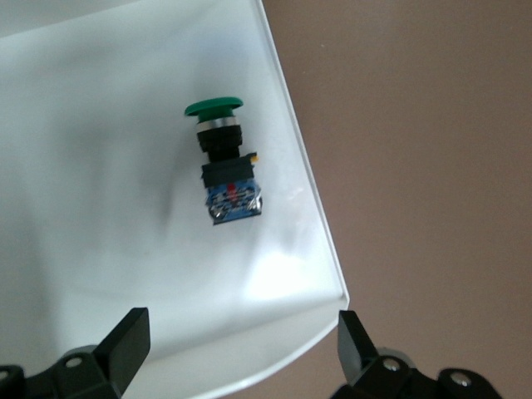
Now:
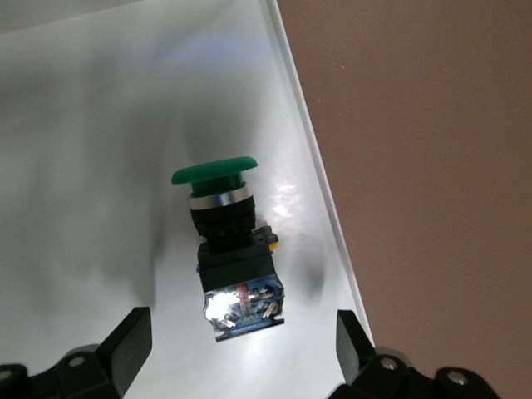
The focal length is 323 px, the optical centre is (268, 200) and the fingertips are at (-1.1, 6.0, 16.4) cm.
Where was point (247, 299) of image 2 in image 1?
[234, 195]
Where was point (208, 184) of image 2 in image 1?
[208, 112]
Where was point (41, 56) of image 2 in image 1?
[96, 34]
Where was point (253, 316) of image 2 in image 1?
[239, 208]
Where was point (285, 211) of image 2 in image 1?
[267, 144]
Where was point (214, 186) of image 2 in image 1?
[212, 114]
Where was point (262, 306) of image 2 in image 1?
[245, 201]
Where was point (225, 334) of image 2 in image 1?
[219, 220]
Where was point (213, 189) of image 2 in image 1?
[211, 116]
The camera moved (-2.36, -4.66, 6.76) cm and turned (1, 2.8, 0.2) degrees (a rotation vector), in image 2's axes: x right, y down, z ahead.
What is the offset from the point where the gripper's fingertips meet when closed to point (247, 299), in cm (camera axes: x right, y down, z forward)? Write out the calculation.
Match in image 1: (234, 195)
Lens distortion: small
Corrected for the turn = (234, 195) rotated by (-1, -2.8, -0.2) degrees = (218, 201)
Shift in y = 201 − 299 = -98 px
Pixels from centre = 201 − 200 = 1 px
Depth = (focal length × move down − pixels from centre × move ahead) ÷ shift = (323 × (-4.66) − 1 × 6.76) ÷ (-98) = (-1505.18 − 6.76) ÷ (-98) = -1511.94 ÷ (-98) = 15.4 cm
Right of the camera = (x − centre x) × depth ÷ focal length = (247 − 268) × 15.4 ÷ 323 = -1.0 cm
Down from the camera = (y − centre y) × depth ÷ focal length = (299 − 200) × 15.4 ÷ 323 = 4.7 cm
Offset = (right, down, depth) − fingertips = (-1.0, 4.7, 15.4) − (-1.1, 6.0, 16.4) = (0.1, -1.3, -1.0) cm
Would closing now pinch that exact spot? maybe
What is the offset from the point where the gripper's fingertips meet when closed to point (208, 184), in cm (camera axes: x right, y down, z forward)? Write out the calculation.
Match in image 1: (208, 112)
Lens distortion: small
Corrected for the turn = (208, 112) rotated by (-1, -2.8, -0.2) degrees = (192, 117)
Shift in y = 117 − 184 = -67 px
Pixels from centre = 117 − 200 = -83 px
Depth = (focal length × move down − pixels from centre × move ahead) ÷ shift = (323 × (-4.66) − (-83) × 6.76) ÷ (-67) = (-1505.18 − (-561.08)) ÷ (-67) = -944.1 ÷ (-67) = 14.1 cm
Right of the camera = (x − centre x) × depth ÷ focal length = (208 − 268) × 14.1 ÷ 323 = -2.6 cm
Down from the camera = (y − centre y) × depth ÷ focal length = (184 − 200) × 14.1 ÷ 323 = -0.7 cm
Offset = (right, down, depth) − fingertips = (-2.6, -0.7, 14.1) − (-1.1, 6.0, 16.4) = (-1.5, -6.7, -2.3) cm
Would closing now pinch that exact spot? no
